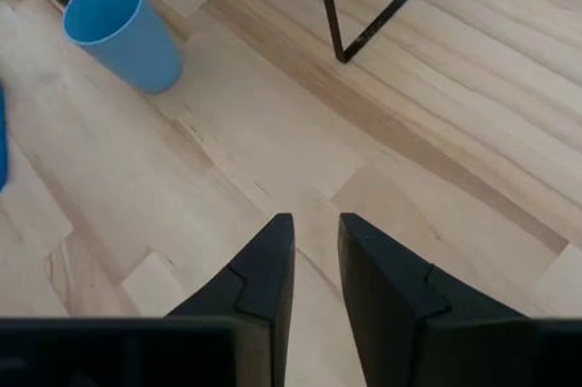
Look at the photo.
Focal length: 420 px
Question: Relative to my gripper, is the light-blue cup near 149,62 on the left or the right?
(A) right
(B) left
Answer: (B) left

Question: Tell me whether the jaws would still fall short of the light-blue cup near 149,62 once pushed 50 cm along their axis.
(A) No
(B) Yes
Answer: (A) No

